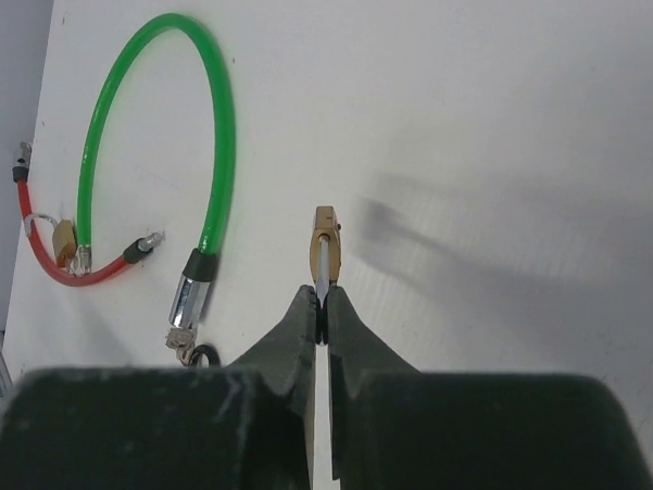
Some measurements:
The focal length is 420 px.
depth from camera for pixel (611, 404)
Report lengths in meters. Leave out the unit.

0.033

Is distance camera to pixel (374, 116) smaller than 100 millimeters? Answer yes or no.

no

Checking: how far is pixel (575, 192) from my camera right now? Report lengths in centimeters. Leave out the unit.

15.8

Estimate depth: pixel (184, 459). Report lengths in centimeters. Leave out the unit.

3.0

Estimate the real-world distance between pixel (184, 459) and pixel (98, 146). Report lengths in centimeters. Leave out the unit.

53.4

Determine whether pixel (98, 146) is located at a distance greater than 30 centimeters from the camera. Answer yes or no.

yes

